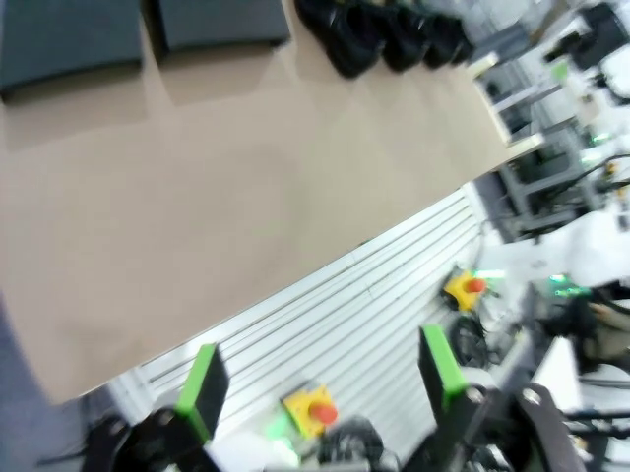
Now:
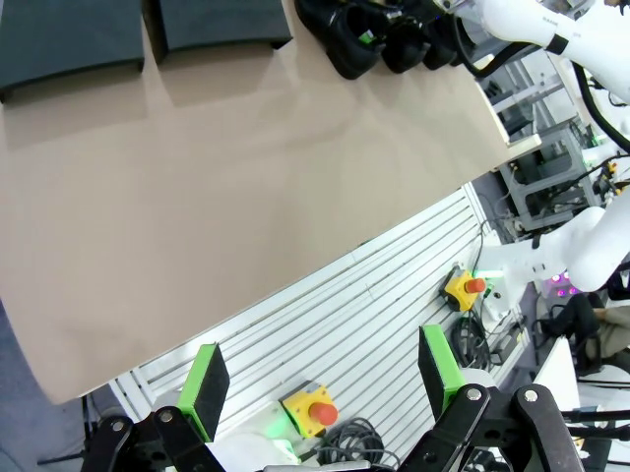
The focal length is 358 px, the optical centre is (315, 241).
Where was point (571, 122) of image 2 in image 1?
[568, 123]
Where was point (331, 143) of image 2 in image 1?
[331, 142]
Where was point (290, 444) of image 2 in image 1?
[291, 443]
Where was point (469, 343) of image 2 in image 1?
[467, 342]
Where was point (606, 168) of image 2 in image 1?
[604, 168]
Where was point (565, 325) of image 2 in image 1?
[565, 325]
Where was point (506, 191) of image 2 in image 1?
[505, 191]
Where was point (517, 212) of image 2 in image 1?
[516, 212]
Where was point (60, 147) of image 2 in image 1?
[60, 147]
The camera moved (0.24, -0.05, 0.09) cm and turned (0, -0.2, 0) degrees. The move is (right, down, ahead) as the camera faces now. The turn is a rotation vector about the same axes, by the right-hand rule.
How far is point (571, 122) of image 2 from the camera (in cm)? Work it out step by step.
Same point in image 1: (568, 123)
Lens distortion: too large to triangulate
Depth by eye ≈ 195.2 cm
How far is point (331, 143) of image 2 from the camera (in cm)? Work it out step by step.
Same point in image 1: (331, 142)
Lens distortion: small
Without the rotation = (331, 142) rotated by (0, 0.2, 0) degrees = (332, 142)
Parallax in x = 332 − 331 = 1 px, too small to triangulate
Depth by eye ≈ 60.2 cm
